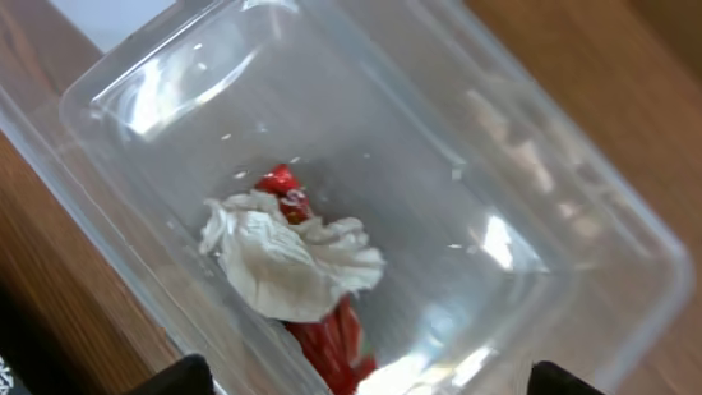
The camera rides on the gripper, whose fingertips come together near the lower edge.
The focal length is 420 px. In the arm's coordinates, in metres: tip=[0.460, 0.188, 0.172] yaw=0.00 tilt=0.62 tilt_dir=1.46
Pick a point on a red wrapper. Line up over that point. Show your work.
Red wrapper: at (332, 352)
Spot straight below the gripper: (349, 329)
Error right in the picture ≈ -0.010 m
Error up in the picture ≈ -0.013 m
Picture right, in the arm's axes = (cos(yaw), sin(yaw)) = (cos(0.00), sin(0.00)) = (1.000, 0.000)
Picture up, in the arm's axes = (-sin(yaw), cos(yaw)) = (0.000, 1.000)
Move = error right × picture right + error up × picture up = -0.010 × (1.000, 0.000) + (-0.013) × (0.000, 1.000) = (-0.010, -0.013) m
New position = tip + move = (0.460, 0.188) + (-0.010, -0.013) = (0.450, 0.175) m
Distance to move = √((-0.010)² + (-0.013)²) = 0.016 m
Lined up before moving (within 0.02 m)? 0.016 < 0.02, so yes
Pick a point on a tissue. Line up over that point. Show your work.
Tissue: at (286, 261)
Spot straight below the gripper: (349, 329)
Error right in the picture ≈ -0.035 m
Error up in the picture ≈ 0.036 m
Picture right, in the arm's axes = (cos(yaw), sin(yaw)) = (cos(0.00), sin(0.00)) = (1.000, 0.000)
Picture up, in the arm's axes = (-sin(yaw), cos(yaw)) = (0.000, 1.000)
Move = error right × picture right + error up × picture up = -0.035 × (1.000, 0.000) + 0.036 × (0.000, 1.000) = (-0.035, 0.036) m
New position = tip + move = (0.460, 0.188) + (-0.035, 0.036) = (0.425, 0.224) m
Distance to move = √((-0.035)² + 0.036²) = 0.050 m
Lined up before moving (within 0.02 m)? 0.050 ≥ 0.02, so no
